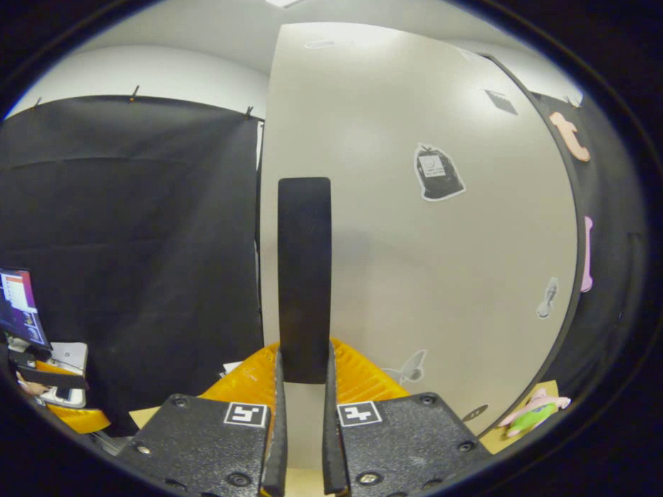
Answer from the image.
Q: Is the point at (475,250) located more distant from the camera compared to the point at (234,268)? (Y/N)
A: N
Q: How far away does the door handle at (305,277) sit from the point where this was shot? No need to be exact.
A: approx. 120 millimetres
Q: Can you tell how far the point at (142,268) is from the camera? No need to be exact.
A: approx. 662 millimetres
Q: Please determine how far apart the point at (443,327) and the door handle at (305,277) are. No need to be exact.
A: approx. 101 millimetres
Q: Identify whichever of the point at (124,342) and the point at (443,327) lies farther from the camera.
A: the point at (124,342)
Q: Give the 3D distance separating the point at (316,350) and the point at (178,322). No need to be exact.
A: approx. 920 millimetres
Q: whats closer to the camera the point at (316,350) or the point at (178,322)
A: the point at (316,350)
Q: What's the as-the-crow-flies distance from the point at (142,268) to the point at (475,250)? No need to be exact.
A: approx. 985 millimetres
